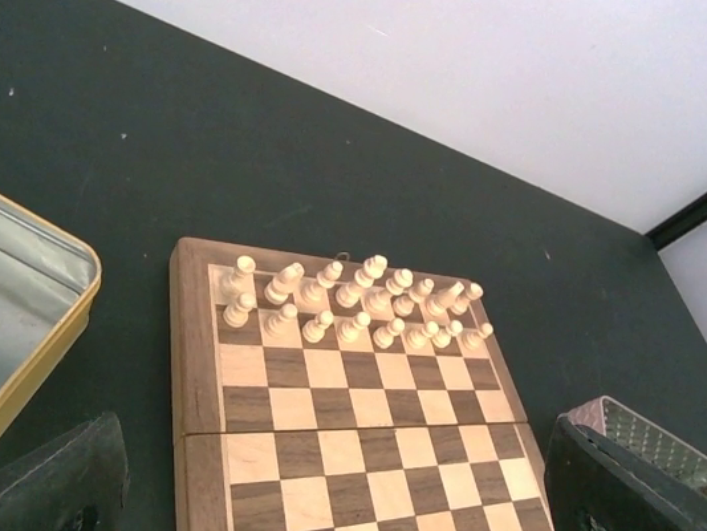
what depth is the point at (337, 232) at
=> 49.2 centimetres
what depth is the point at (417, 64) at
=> 64.6 centimetres
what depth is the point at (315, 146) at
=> 55.5 centimetres
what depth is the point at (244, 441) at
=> 30.4 centimetres
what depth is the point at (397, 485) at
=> 34.0 centimetres
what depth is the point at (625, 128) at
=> 75.1 centimetres
